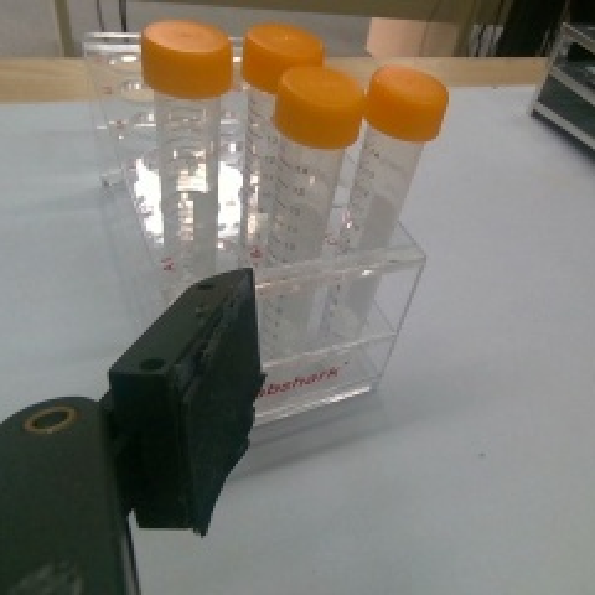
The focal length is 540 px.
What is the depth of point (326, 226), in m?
0.152
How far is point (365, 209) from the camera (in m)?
0.158
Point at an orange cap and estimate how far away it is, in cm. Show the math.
Pixel: (187, 48)
Edge pixels: (142, 59), (231, 59)
Size in pixels = 231 - 142 = 89 px
Actual size ≈ 2.0 cm
Depth = focal length * actual size / size in pixels = 540 * 2.0 / 89 = 12.1 cm
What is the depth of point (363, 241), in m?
0.166
